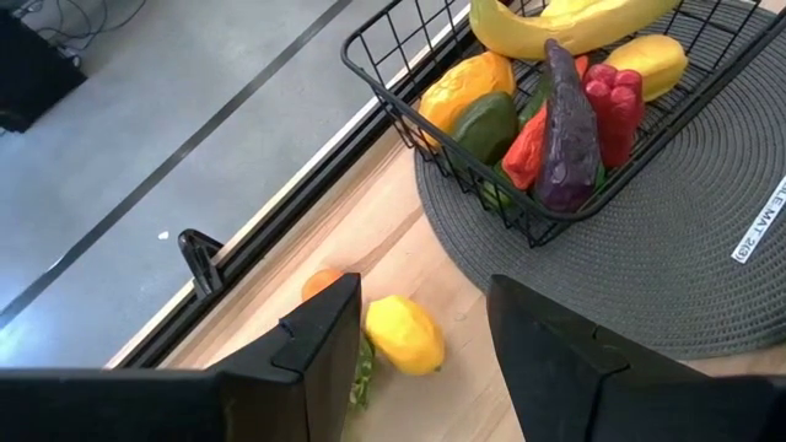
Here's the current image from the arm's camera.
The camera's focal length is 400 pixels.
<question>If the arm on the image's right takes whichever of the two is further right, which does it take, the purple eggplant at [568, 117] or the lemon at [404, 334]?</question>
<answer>The purple eggplant</answer>
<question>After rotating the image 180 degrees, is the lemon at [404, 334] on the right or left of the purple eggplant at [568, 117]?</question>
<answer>Right</answer>
